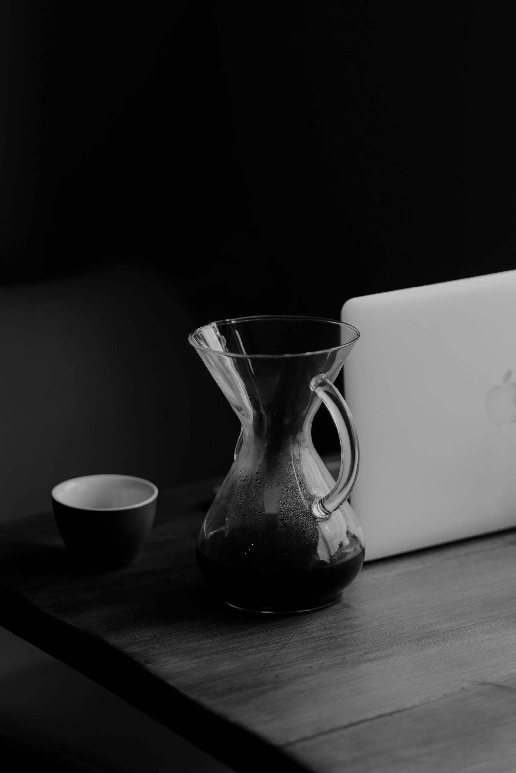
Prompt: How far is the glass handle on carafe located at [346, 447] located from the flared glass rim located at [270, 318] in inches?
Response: That's roughly 5.5 in.

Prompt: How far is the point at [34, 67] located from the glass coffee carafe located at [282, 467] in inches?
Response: That's roughly 18.6 in.

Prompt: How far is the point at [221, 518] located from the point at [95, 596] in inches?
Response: That's roughly 4.9 in.

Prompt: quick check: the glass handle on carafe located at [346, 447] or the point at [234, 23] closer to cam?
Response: Going with the glass handle on carafe located at [346, 447].

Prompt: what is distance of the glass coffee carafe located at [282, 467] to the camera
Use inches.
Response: Maybe 41.3 in.

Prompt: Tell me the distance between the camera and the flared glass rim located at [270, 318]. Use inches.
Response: It's 44.0 in away.

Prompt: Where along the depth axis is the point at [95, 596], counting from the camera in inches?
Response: Estimated at 43.1 in.

